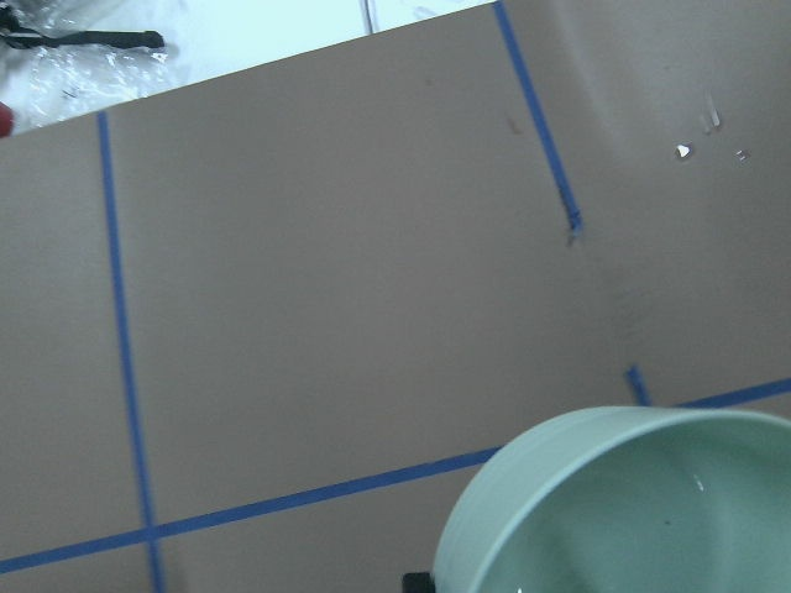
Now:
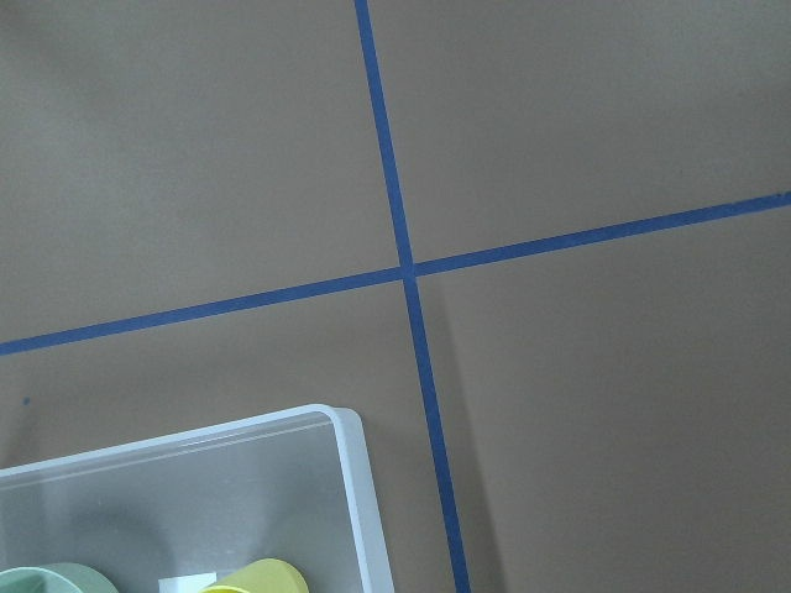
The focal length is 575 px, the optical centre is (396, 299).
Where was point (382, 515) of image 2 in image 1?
out of view
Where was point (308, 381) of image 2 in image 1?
out of view
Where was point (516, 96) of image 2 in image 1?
[208, 364]
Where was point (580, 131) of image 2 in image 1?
[261, 398]
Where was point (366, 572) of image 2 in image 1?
out of view
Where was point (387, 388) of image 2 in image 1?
out of view
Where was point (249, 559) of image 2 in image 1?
out of view
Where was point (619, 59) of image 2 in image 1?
[299, 331]
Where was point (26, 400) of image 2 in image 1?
out of view
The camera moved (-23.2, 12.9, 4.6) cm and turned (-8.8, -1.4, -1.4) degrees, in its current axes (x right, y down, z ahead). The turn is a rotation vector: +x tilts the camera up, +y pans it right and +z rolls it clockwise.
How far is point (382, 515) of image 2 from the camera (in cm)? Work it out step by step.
Match in image 1: out of view, so can't triangulate
Depth by eye ≈ 41.0 cm
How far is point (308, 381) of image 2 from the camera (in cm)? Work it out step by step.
Match in image 1: out of view, so can't triangulate
Depth by eye ≈ 42.8 cm
